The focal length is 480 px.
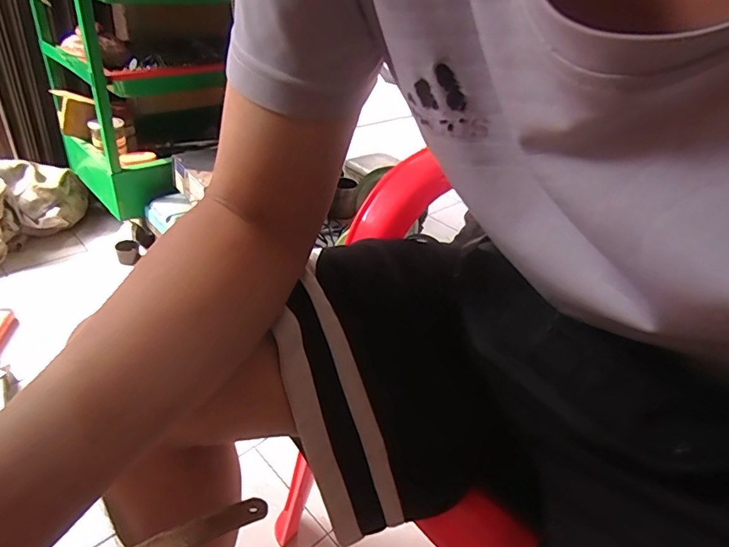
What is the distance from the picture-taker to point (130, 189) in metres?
1.127

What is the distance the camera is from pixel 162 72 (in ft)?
3.687

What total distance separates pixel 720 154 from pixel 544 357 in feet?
0.539

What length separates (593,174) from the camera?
188 mm

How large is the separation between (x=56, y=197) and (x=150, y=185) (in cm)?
25.5

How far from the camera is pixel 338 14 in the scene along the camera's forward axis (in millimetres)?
239

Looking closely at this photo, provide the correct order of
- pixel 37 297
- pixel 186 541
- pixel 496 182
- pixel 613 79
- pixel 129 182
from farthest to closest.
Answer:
pixel 129 182 → pixel 37 297 → pixel 186 541 → pixel 496 182 → pixel 613 79

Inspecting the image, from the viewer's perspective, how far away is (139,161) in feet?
3.733

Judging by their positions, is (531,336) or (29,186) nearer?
(531,336)

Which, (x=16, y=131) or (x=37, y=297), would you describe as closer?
(x=37, y=297)

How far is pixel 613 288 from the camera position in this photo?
0.213m

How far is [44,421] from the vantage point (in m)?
0.201

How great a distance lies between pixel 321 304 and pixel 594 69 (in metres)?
0.234

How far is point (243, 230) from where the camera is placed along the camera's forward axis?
11.52 inches

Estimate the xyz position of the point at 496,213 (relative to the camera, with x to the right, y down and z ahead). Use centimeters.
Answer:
(6.3, -2.9, 23.7)

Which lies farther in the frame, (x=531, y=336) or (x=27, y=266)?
(x=27, y=266)

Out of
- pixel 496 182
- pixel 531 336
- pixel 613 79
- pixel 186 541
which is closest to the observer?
pixel 613 79

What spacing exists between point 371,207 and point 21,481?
0.353m

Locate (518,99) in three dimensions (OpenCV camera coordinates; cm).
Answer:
(5.8, -6.6, 18.8)

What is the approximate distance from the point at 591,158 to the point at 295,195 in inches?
6.87

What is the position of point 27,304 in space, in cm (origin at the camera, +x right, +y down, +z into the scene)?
(-72.6, 6.6, 97.9)

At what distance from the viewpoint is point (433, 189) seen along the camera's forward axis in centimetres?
49.0

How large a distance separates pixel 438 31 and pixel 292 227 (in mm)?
150
